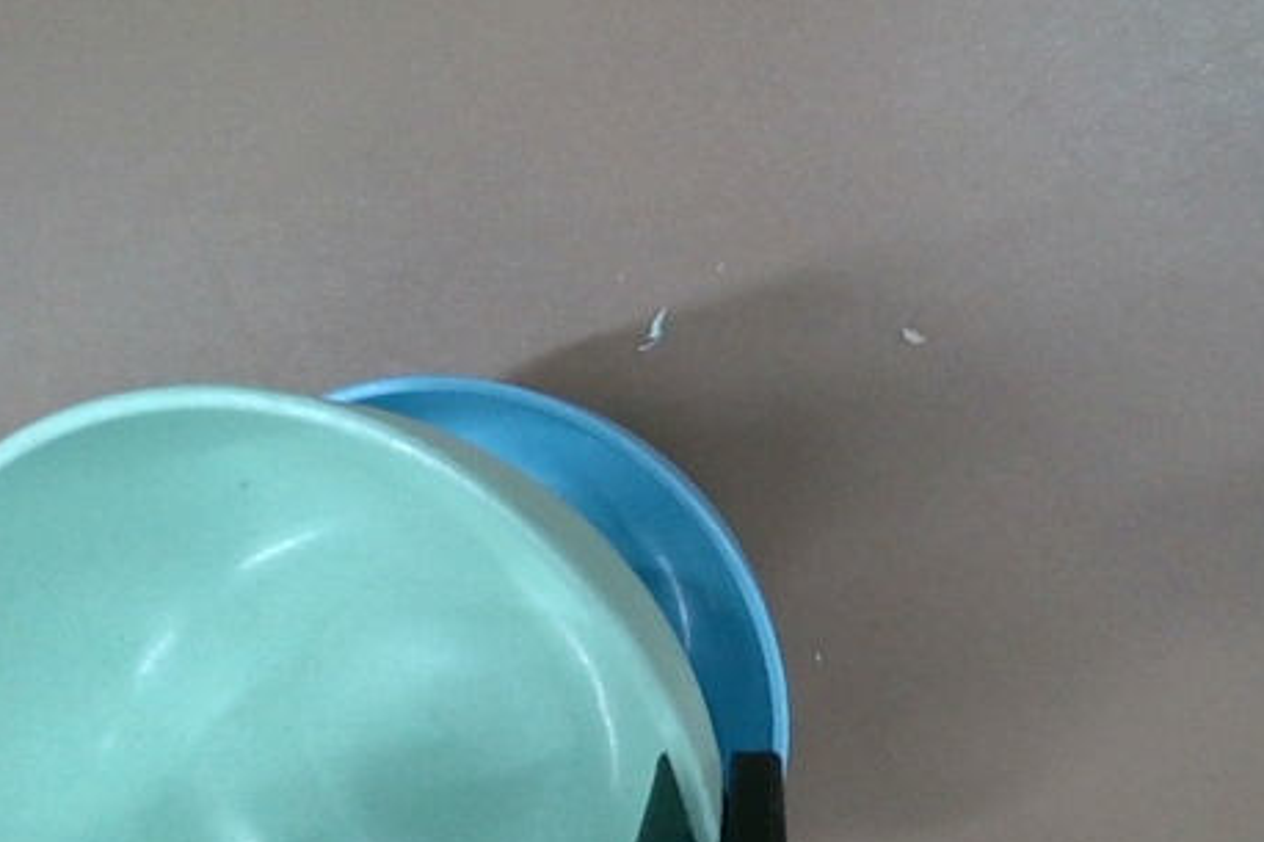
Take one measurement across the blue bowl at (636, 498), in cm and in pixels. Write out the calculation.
True span ≈ 9.2 cm
Opposite edges: (441, 375), (784, 687)
Apparent span = sqrt((784 - 441)^2 + (687 - 375)^2) = 464 px
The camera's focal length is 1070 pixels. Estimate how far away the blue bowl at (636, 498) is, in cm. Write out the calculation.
Depth = focal length * true span / apparent span = 1070 * 9.2 / 464 = 21.2 cm
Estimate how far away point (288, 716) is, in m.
0.18
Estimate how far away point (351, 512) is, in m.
0.17
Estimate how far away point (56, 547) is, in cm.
15.3
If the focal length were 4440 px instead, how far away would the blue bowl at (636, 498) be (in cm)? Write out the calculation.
Depth = focal length * true span / apparent span = 4440 * 9.2 / 464 = 88.0 cm
